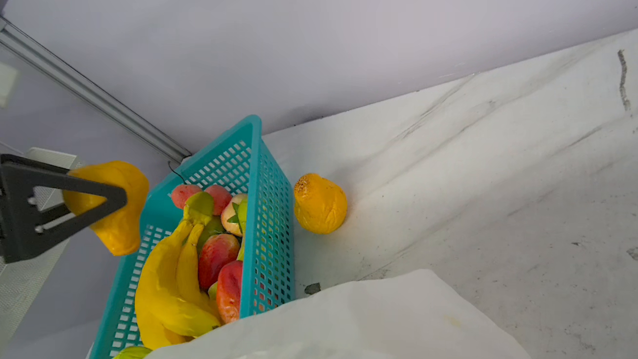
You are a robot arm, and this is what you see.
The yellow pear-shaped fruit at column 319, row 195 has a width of 0.07 m.
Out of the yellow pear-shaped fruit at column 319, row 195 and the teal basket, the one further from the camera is the teal basket.
